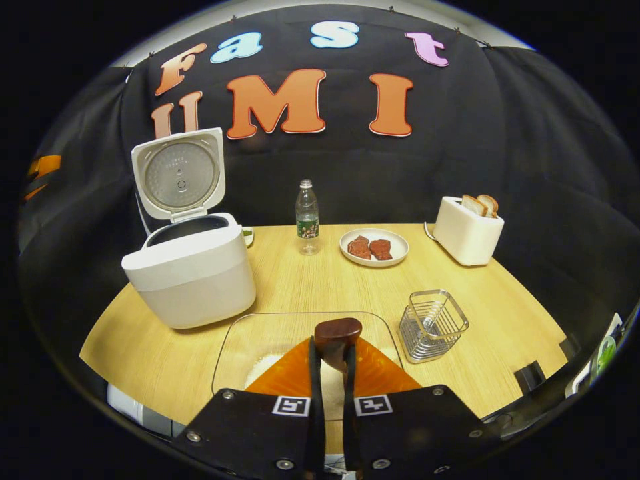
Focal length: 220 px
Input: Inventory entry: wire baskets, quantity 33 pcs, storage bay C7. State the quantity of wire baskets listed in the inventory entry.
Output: The entry lists 33 pcs of wire baskets.
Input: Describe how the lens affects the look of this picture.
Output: The picture has strong fisheye distortion, with a rounded view and dark corners.
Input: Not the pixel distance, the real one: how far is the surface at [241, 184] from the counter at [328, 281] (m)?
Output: 0.557 meters
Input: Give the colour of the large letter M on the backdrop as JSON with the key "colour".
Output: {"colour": "orange"}
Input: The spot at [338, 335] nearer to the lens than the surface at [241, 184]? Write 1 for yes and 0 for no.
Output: 1
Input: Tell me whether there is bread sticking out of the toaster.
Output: Yes, there is.
